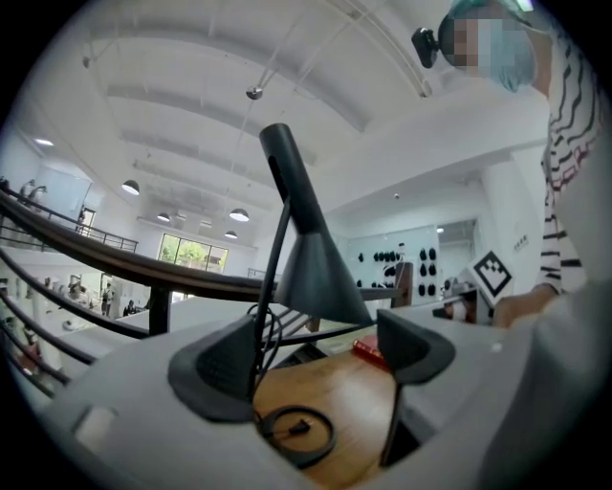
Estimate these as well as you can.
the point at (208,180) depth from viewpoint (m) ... 4.15
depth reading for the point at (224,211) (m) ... 5.72
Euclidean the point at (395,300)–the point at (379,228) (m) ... 3.34
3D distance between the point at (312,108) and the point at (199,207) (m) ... 6.08
